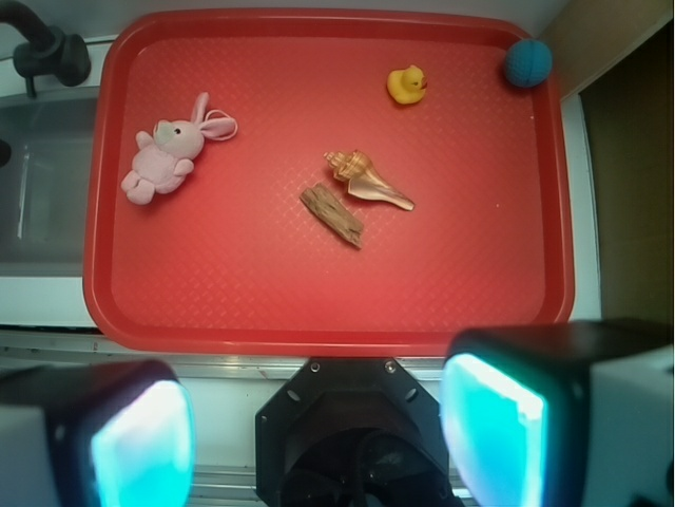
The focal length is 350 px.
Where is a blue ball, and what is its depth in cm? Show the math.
Pixel: (527, 62)
Edges: (528, 39), (528, 88)
Span in pixels = 88 - 39 = 49 px
Real span ≈ 4.1 cm
Distance = focal length × real span / span in pixels = 350 × 4.1 / 49 = 29.3 cm
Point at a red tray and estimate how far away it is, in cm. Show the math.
Pixel: (317, 306)
Edges: (91, 182), (566, 182)
Span in pixels = 566 - 91 = 475 px
Real span ≈ 40.2 cm
Distance = focal length × real span / span in pixels = 350 × 40.2 / 475 = 29.6 cm
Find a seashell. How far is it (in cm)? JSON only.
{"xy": [364, 177], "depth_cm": 27.1}
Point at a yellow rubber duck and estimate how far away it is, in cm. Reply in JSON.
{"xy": [408, 86], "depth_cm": 28.7}
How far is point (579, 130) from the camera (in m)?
0.307
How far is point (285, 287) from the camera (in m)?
0.287
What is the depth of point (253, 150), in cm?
29.7
